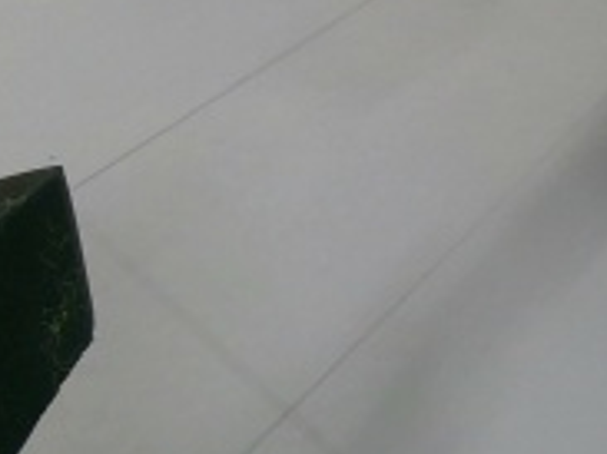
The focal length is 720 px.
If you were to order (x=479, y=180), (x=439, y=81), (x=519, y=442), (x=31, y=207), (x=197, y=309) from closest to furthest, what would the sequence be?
(x=31, y=207) → (x=519, y=442) → (x=197, y=309) → (x=479, y=180) → (x=439, y=81)

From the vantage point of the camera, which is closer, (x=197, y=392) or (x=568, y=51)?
(x=197, y=392)

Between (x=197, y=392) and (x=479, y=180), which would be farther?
(x=479, y=180)

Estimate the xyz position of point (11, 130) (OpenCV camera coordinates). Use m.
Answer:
(-0.087, -0.029, 0.232)

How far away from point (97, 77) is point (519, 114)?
0.462 feet

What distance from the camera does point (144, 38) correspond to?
0.259 m

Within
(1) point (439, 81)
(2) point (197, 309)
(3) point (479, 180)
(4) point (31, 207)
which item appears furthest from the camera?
(1) point (439, 81)

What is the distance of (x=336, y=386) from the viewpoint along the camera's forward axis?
0.186 meters

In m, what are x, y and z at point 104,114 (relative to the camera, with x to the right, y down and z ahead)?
(-0.061, -0.035, 0.238)

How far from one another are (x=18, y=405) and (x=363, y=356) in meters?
0.122

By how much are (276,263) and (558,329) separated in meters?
0.082

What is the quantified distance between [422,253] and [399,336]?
0.028m

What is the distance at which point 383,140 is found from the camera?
0.235 meters

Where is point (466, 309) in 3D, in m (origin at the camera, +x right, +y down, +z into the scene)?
(0.046, 0.023, 0.200)

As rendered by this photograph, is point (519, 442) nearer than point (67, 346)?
No

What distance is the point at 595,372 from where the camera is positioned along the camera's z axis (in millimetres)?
189

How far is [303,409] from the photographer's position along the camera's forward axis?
0.598ft

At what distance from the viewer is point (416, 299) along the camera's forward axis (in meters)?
0.201

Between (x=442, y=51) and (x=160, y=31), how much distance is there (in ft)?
0.327

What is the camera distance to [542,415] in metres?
0.182

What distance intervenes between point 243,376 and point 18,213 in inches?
4.52

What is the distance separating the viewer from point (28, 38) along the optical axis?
0.256m

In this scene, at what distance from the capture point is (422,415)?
0.181 m
